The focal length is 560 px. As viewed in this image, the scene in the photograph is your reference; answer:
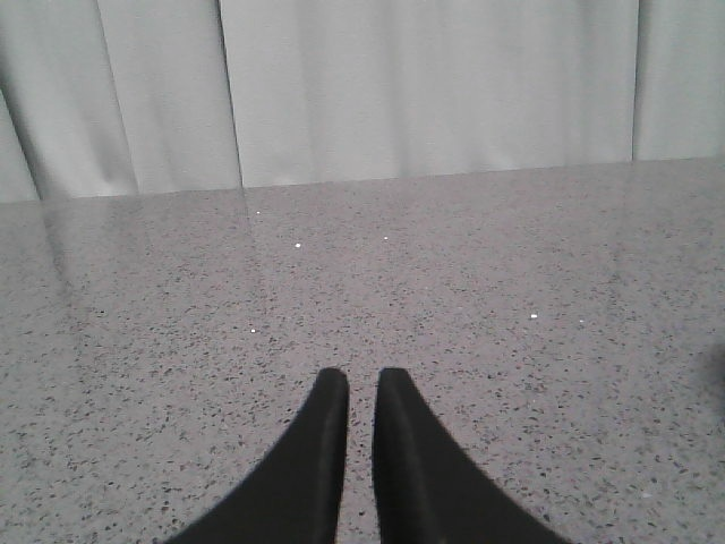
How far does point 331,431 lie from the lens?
0.282 feet

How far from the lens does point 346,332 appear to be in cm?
32.7

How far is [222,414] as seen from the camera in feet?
0.872

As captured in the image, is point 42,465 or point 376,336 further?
point 376,336

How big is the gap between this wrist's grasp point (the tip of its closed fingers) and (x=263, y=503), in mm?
50

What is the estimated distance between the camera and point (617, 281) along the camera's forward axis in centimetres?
36.0

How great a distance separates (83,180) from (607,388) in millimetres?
613

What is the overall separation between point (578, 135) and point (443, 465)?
0.619 metres

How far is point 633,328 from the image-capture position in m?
0.308

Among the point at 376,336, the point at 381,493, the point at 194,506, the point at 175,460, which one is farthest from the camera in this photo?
the point at 376,336

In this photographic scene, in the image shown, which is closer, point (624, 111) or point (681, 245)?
point (681, 245)

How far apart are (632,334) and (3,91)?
0.669 m

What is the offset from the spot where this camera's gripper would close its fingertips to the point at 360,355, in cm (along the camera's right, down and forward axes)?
(-0.1, 2.4, 18.6)

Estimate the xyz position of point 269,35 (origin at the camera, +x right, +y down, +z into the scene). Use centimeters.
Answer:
(-9.8, -22.3, 58.5)

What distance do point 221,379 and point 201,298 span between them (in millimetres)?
104

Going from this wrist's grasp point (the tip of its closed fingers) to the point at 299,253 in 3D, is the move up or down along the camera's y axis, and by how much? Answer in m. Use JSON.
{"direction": "up", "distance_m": 0.030}

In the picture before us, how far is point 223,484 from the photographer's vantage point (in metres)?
0.224

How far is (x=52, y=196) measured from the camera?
67.3cm

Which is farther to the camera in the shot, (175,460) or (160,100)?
(160,100)

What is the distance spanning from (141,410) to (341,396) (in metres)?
0.211

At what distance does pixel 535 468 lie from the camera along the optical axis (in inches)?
8.64

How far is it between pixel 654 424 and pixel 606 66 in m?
0.470

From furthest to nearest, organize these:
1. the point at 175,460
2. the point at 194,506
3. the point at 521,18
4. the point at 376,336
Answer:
the point at 521,18, the point at 376,336, the point at 175,460, the point at 194,506

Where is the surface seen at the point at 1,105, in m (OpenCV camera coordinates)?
(-0.399, -0.158, 0.622)

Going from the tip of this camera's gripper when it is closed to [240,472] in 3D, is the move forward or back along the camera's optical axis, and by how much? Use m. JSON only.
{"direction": "forward", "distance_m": 0.113}

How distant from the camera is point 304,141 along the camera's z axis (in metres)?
0.630

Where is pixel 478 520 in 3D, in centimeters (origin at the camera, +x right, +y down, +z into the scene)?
(1.3, 3.2, 6.6)
